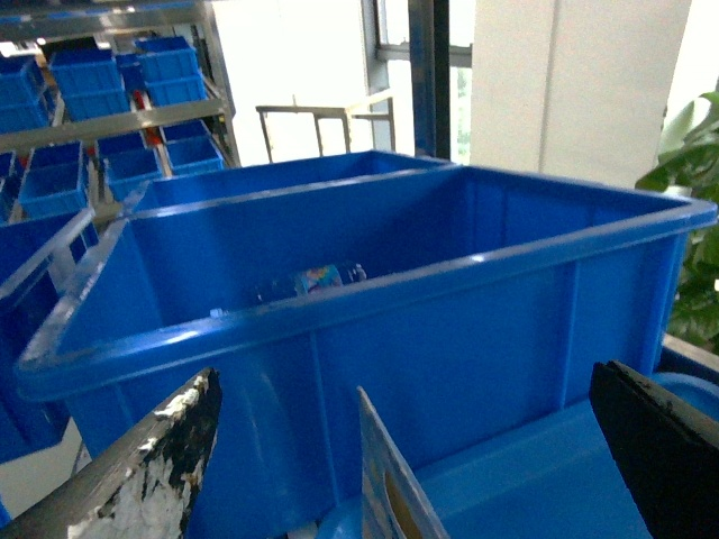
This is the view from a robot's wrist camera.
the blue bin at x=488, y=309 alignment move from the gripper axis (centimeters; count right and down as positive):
[+7.1, +10.2]
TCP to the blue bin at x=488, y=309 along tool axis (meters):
0.175
